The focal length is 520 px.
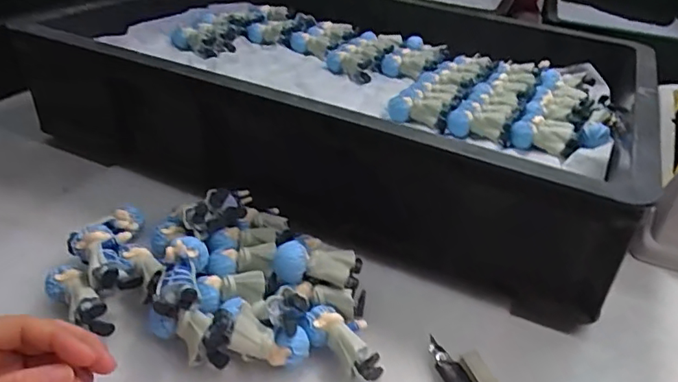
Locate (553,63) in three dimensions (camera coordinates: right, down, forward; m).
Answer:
(0.274, -0.163, 0.639)

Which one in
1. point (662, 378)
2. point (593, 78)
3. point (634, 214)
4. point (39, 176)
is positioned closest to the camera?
point (634, 214)

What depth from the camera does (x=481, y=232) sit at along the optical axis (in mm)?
394

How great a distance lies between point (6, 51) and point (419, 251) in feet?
1.447

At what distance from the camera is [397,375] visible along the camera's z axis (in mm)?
344

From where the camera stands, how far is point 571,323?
38.2 cm

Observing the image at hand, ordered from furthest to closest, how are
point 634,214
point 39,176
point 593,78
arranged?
point 593,78 > point 39,176 > point 634,214

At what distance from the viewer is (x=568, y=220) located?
13.64 inches

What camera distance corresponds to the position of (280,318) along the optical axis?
1.115ft

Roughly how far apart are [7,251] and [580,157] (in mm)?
499

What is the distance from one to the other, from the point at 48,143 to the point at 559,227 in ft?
1.721

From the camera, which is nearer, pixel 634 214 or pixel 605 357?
pixel 634 214

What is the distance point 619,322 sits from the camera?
0.402 metres

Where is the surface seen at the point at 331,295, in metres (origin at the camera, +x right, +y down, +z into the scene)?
(-0.005, 0.074, 0.368)

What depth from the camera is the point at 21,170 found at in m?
0.543

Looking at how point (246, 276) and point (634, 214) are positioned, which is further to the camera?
point (246, 276)

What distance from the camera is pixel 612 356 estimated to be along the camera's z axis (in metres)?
0.375

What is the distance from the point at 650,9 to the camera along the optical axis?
3.696ft

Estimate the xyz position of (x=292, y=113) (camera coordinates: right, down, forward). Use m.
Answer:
(-0.036, -0.061, 0.412)

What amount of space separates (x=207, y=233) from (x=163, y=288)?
2.97 inches

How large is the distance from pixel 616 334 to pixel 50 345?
0.389 meters

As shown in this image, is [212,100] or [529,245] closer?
[529,245]

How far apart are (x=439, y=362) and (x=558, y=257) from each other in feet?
0.380
